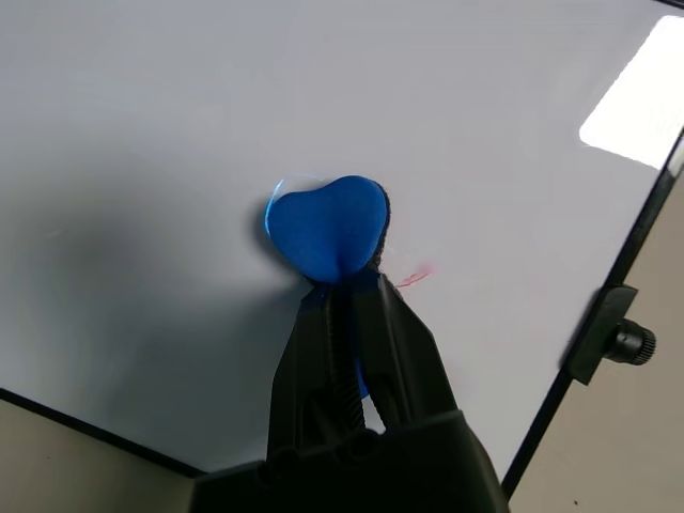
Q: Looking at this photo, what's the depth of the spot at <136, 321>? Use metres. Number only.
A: 0.180
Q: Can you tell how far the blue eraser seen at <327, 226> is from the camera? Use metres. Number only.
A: 0.132
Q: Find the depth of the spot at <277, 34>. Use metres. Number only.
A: 0.157
